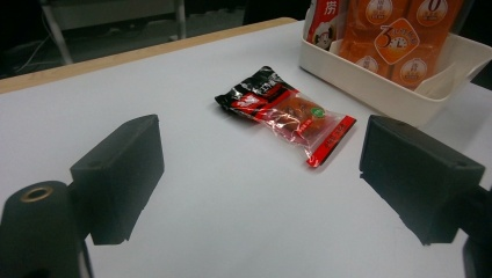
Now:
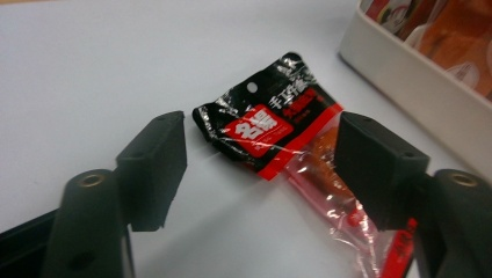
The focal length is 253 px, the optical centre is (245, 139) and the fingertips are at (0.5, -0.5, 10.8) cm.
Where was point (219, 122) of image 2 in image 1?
[229, 101]
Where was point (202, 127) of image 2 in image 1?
[222, 105]
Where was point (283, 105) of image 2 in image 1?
[263, 92]
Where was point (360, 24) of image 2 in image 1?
[305, 46]
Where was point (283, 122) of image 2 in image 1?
[262, 99]
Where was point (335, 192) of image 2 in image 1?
[292, 126]
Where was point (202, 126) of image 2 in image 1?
[221, 105]
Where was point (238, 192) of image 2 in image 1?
[241, 131]
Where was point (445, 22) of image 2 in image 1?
[348, 37]
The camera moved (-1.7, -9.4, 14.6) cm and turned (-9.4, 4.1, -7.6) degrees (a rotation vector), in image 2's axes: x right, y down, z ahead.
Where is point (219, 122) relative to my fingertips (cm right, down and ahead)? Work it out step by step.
Same point in image 1: (229, 101)
Lens distortion: small
Without the rotation = (229, 101) rotated by (9.4, -4.1, 7.6) degrees = (218, 54)
Shift in y = 54 - 122 = -68 px
Pixels from centre = 54 - 139 = -85 px
Depth = (focal length * move down - pixels from centre * move ahead) / shift = (253 * (-9.4) - (-85) * 14.6) / (-68) = (-2378.2 - (-1241)) / (-68) = -1137.2 / (-68) = 16.7 cm
Right of the camera = (x - centre x) * depth / focal length = (219 - 245) * 16.7 / 253 = -1.7 cm
Down from the camera = (y - centre y) * depth / focal length = (122 - 139) * 16.7 / 253 = -1.1 cm
Offset = (right, down, depth) - fingertips = (-1.7, -1.1, 16.7) - (0.5, -0.5, 10.8) = (-2.2, -0.6, 5.9) cm
Between the fingers? no
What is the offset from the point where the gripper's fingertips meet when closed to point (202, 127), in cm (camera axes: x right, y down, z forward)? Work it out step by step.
Same point in image 1: (222, 105)
Lens distortion: small
Without the rotation = (222, 105) rotated by (9.4, -4.1, 7.6) degrees = (210, 57)
Shift in y = 57 - 127 = -70 px
Pixels from centre = 57 - 139 = -82 px
Depth = (focal length * move down - pixels from centre * move ahead) / shift = (253 * (-9.4) - (-82) * 14.6) / (-70) = (-2378.2 - (-1197.2)) / (-70) = -1181 / (-70) = 16.9 cm
Right of the camera = (x - centre x) * depth / focal length = (202 - 245) * 16.9 / 253 = -2.9 cm
Down from the camera = (y - centre y) * depth / focal length = (127 - 139) * 16.9 / 253 = -0.8 cm
Offset = (right, down, depth) - fingertips = (-2.9, -0.8, 16.9) - (0.5, -0.5, 10.8) = (-3.4, -0.3, 6.1) cm
Between the fingers? no
